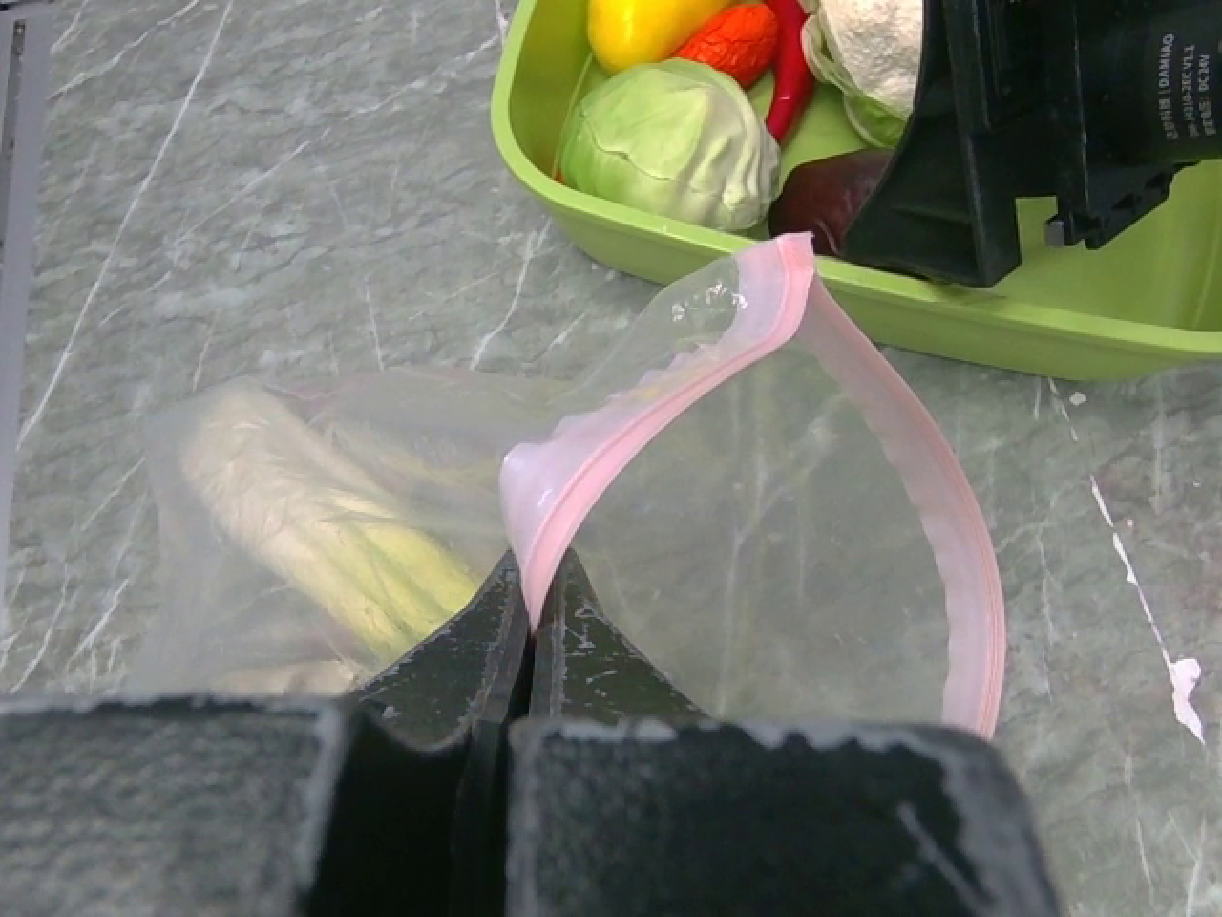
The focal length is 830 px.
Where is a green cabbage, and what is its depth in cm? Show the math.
Pixel: (671, 151)
Edges: (575, 109), (777, 167)
Apparent size = sqrt((777 - 575)**2 + (167 - 109)**2) = 210 px
Physical size ~ 9.1 cm
Distance = focal length * physical size / apparent size = 830 * 9.1 / 210 = 36.0 cm
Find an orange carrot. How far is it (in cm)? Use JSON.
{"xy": [734, 42], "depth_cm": 42.0}
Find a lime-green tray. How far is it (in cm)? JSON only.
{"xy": [1211, 285], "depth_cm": 37.5}
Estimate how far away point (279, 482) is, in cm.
37.6
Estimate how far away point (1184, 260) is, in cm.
39.3
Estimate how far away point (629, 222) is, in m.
0.339
